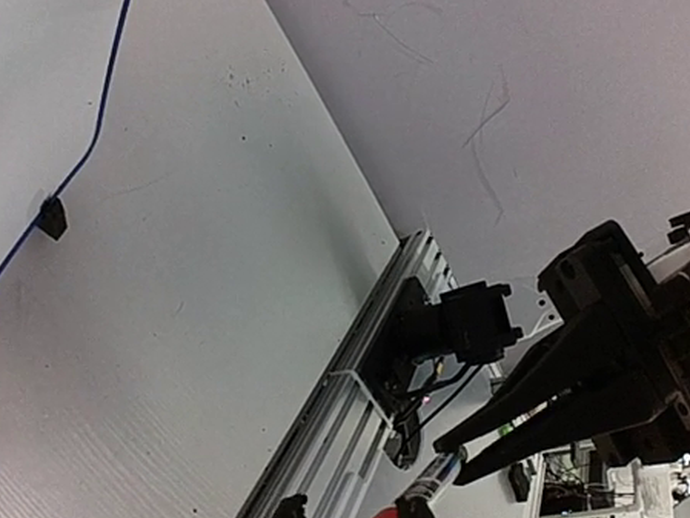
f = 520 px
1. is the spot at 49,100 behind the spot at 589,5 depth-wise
no
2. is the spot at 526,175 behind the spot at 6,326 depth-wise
yes
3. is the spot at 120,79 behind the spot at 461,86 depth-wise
no
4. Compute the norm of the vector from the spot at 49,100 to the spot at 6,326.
about 14.3 centimeters
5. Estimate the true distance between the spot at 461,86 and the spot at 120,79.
about 42.9 centimeters
